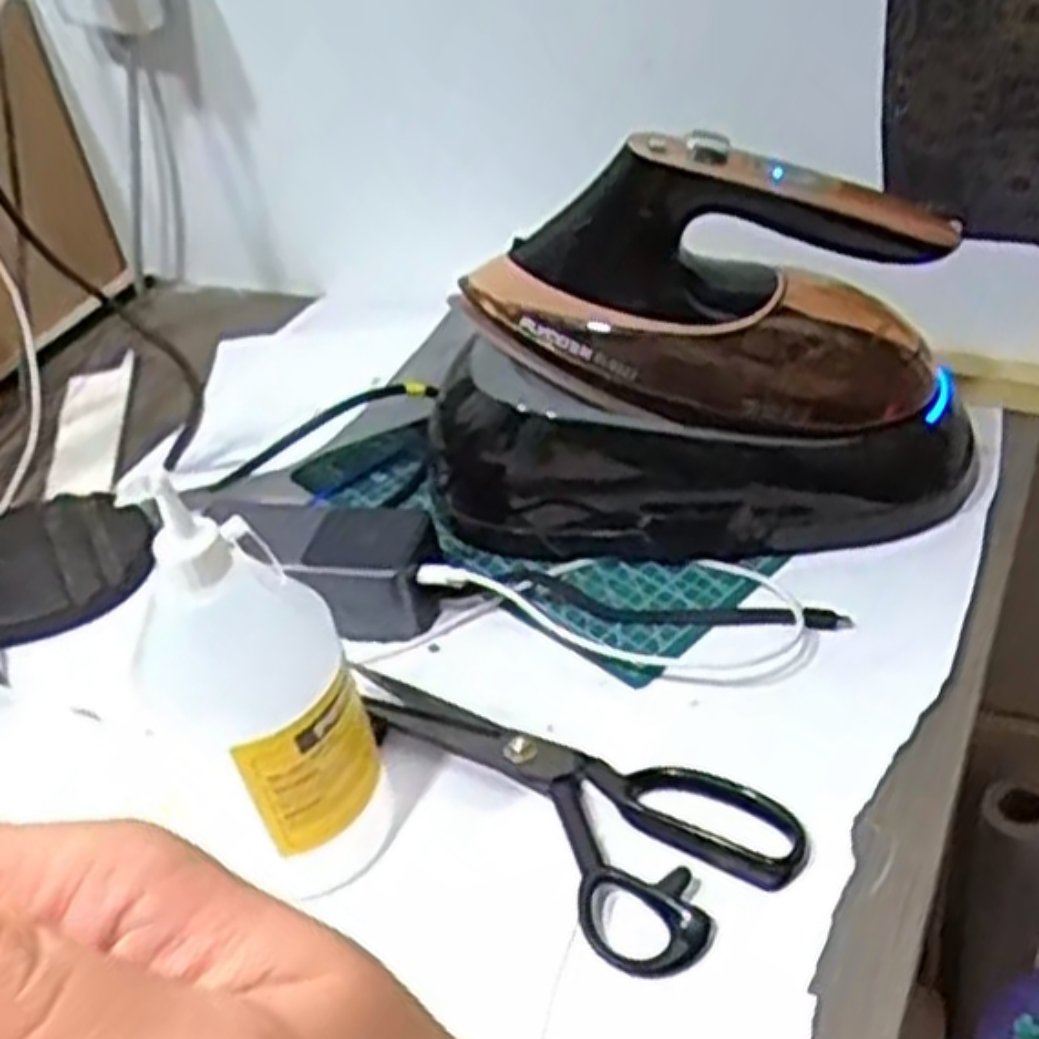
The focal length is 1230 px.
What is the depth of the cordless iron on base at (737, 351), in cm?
68.9
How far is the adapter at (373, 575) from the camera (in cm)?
66.8
